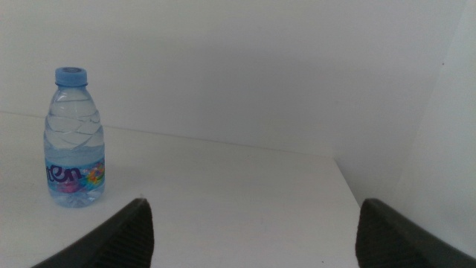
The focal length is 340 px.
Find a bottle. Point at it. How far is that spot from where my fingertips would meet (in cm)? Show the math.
Where the fingertips would meet: at (253, 226), depth: about 11.9 cm
Bottle: at (73, 137), depth: about 38.0 cm
Ahead = object depth - fingertip depth = 38.0 - 11.9 = 26.1 cm
Right of the fingertips: about -18.7 cm
Down from the fingertips: about -3.0 cm
Straight-line distance = sqrt(ahead^2 + right^2 + down^2) = sqrt(26.1^2 + (-18.7)^2 + (-3.0)^2) = 32.2 cm
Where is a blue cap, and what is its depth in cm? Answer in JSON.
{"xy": [71, 75], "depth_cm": 36.6}
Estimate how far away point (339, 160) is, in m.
0.674
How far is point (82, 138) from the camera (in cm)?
38.7
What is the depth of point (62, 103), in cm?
37.4
